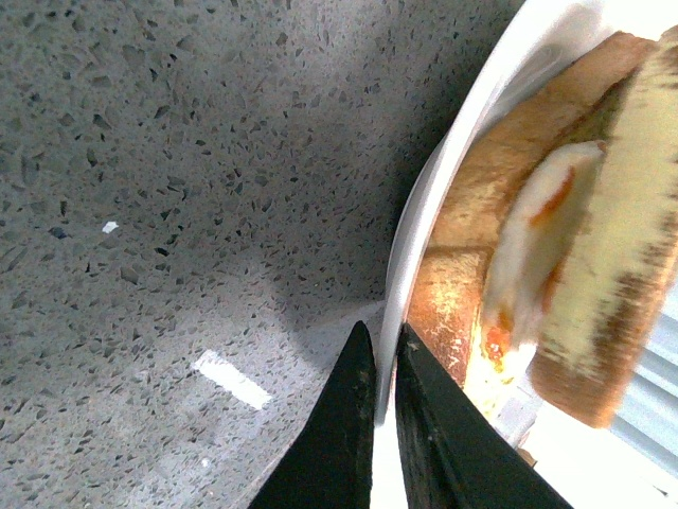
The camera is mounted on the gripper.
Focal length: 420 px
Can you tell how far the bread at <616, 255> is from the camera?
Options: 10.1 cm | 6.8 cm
10.1 cm

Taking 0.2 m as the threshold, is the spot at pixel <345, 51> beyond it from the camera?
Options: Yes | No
No

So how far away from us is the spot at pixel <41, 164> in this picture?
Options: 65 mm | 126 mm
65 mm

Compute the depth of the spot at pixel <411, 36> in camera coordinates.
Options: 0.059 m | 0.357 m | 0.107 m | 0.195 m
0.107 m

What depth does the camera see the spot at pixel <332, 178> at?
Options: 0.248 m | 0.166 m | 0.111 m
0.111 m

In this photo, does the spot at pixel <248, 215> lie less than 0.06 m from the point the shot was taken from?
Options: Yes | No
No

